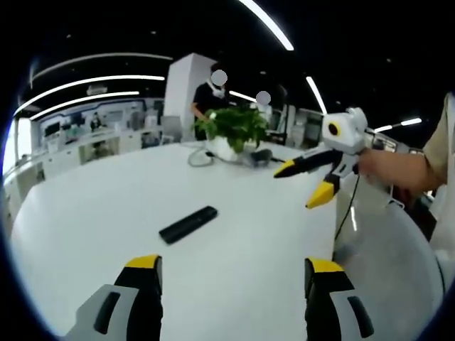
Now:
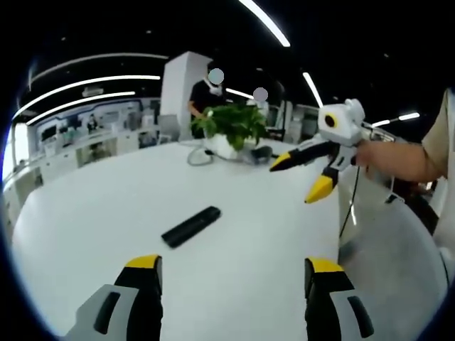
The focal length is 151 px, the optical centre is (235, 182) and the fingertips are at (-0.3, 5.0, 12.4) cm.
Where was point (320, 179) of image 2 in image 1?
[322, 185]
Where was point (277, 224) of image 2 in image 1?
[275, 226]
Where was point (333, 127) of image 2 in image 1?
[336, 135]
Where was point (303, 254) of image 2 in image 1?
[303, 256]
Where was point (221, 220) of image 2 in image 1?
[218, 220]
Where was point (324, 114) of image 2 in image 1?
[328, 123]
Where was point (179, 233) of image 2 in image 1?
[176, 230]
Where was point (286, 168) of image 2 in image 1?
[290, 175]
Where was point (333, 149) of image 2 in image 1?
[336, 158]
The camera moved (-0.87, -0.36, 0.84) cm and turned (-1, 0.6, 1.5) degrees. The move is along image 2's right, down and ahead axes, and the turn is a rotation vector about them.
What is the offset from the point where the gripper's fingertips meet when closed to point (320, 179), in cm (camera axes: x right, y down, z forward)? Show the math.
In image 1: (322, 185)
Lens distortion: too large to triangulate
Depth ~ 19.5 cm
Right of the camera ~ 12.5 cm
Down from the camera ~ -0.5 cm
From the fingertips = (right, down, depth) - fingertips = (12.5, -0.5, 19.5) - (-0.3, 5.0, 12.4) = (12.8, -5.5, 7.1) cm
Between the fingers? no
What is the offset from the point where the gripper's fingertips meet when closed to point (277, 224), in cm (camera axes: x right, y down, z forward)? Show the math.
In image 1: (275, 226)
Lens distortion: small
With the camera's turn undone = (275, 226) rotated by (1, -0.6, -1.5) degrees = (274, 222)
Shift in x = 274 - 277 = -3 px, too small to triangulate
Depth ~ 33.5 cm
Right of the camera ~ 9.9 cm
Down from the camera ~ 9.9 cm
From the fingertips = (right, down, depth) - fingertips = (9.9, 9.9, 33.5) - (-0.3, 5.0, 12.4) = (10.2, 4.9, 21.1) cm
Between the fingers? no
